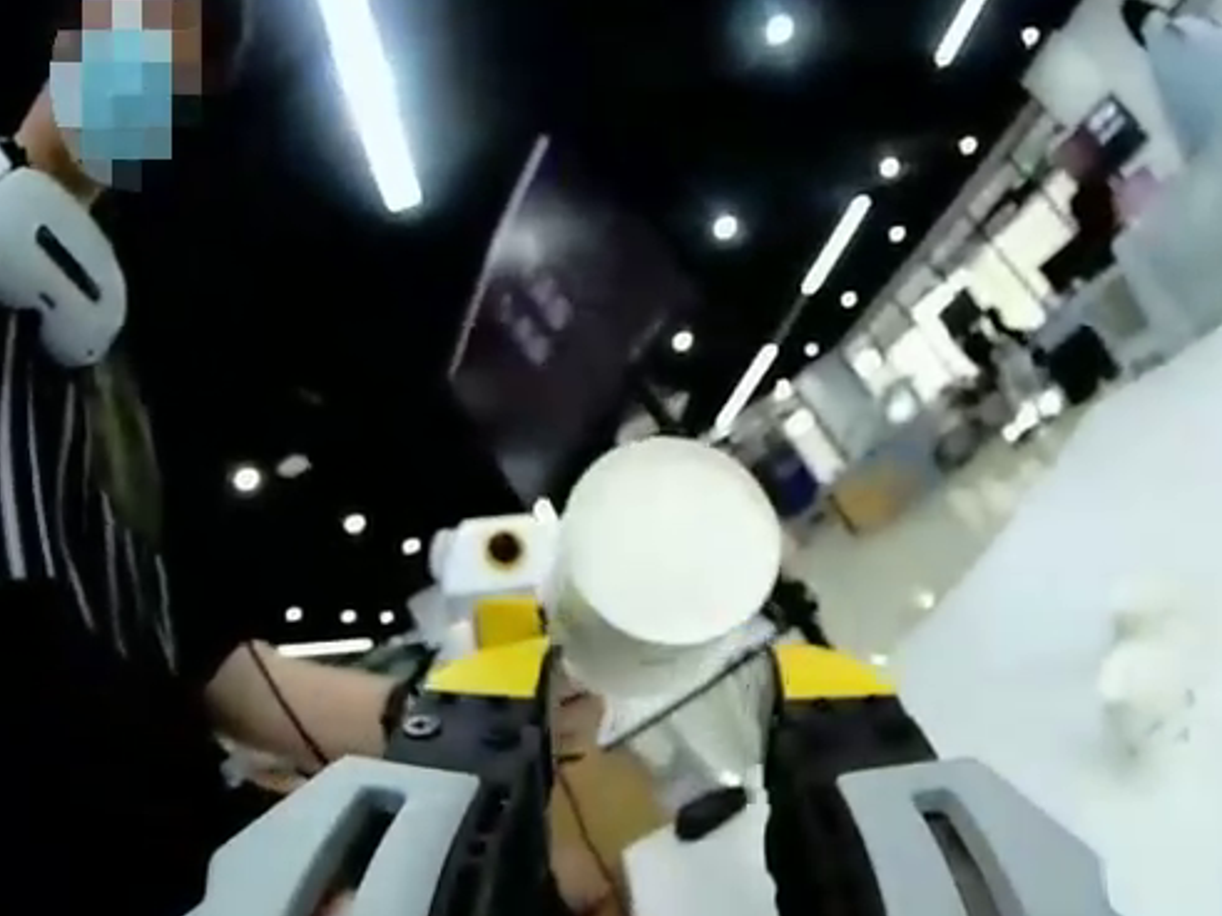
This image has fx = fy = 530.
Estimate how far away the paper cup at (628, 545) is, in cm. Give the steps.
True size ~ 4.9 cm
Edge pixels: (572, 496), (730, 633)
Apparent size = sqrt((730 - 572)**2 + (633 - 496)**2) = 209 px
Depth = focal length * true size / apparent size = 530 * 4.9 / 209 = 12.4 cm
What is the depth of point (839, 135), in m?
3.381
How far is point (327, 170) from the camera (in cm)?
181.3
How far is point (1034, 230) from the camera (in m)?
4.123
